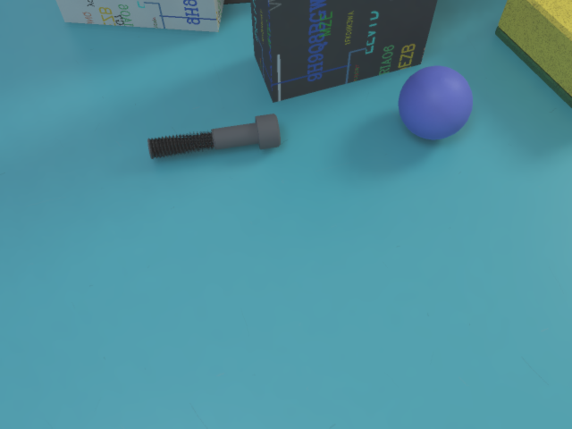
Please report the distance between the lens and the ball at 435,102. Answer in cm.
33.9 centimeters
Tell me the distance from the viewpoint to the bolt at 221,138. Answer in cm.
35.5 centimeters
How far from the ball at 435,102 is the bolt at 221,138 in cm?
11.5 centimeters
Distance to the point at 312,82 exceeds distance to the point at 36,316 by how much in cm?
5.6 centimeters
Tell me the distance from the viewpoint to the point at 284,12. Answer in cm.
32.4 centimeters
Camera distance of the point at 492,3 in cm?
42.1 centimeters
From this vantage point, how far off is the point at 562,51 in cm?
36.5 centimeters
